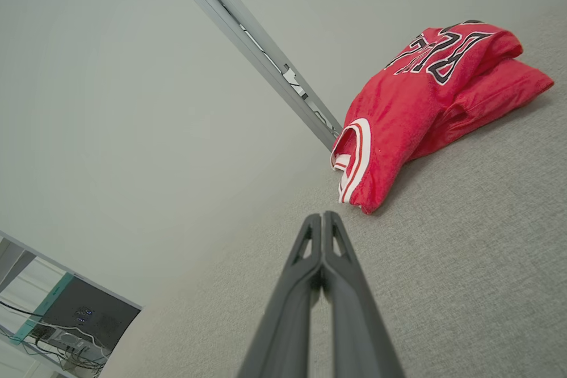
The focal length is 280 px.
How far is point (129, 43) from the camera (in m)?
0.615
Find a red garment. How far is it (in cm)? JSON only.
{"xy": [451, 83], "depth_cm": 25.1}
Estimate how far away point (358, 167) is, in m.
0.282
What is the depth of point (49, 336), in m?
1.333
